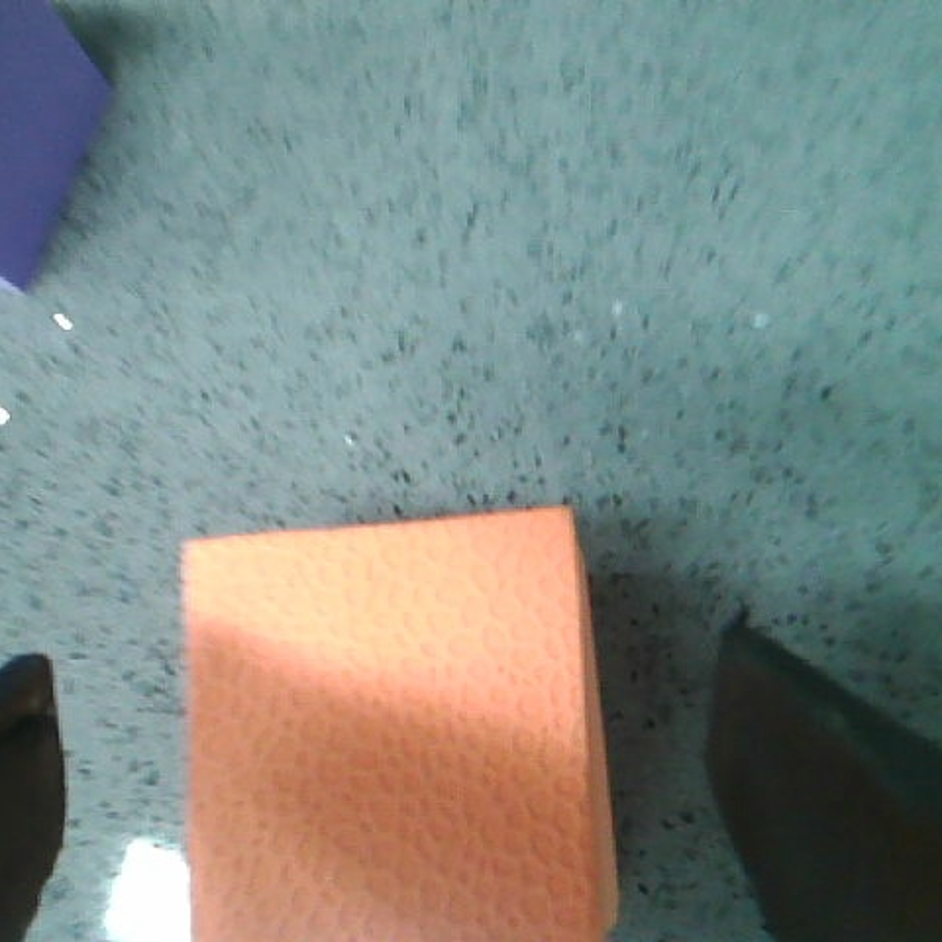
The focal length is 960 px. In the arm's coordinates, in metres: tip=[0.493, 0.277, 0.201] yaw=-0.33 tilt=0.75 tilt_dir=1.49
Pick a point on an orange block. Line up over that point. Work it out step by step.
Orange block: pixel (401, 770)
Where the gripper would land: (416, 723)
Gap right in the picture ≈ -0.002 m
Gap up in the picture ≈ -0.005 m
Picture right, in the arm's axes = (cos(yaw), sin(yaw)) = (cos(-0.33), sin(-0.33)) = (0.946, -0.324)
Picture up, in the arm's axes = (-sin(yaw), cos(yaw)) = (0.324, 0.946)
Move = gap right × picture right + gap up × picture up = -0.002 × (0.946, -0.324) + (-0.005) × (0.324, 0.946) = (-0.004, -0.004) m
New position = tip + move = (0.493, 0.277) + (-0.004, -0.004) = (0.489, 0.273) m
Distance to move = √((-0.004)² + (-0.004)²) = 0.006 m
Lined up already (within 0.02 m)? 0.006 < 0.02, so yes
